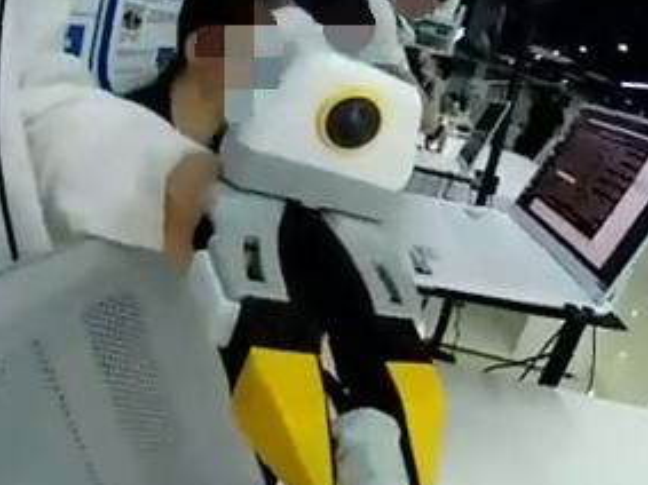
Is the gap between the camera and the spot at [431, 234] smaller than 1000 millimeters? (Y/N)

Y

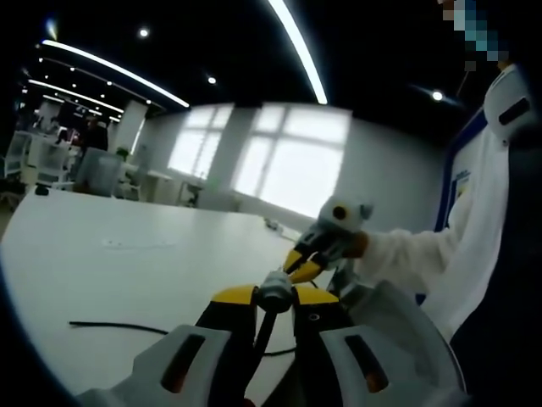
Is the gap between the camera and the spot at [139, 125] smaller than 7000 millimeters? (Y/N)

Y

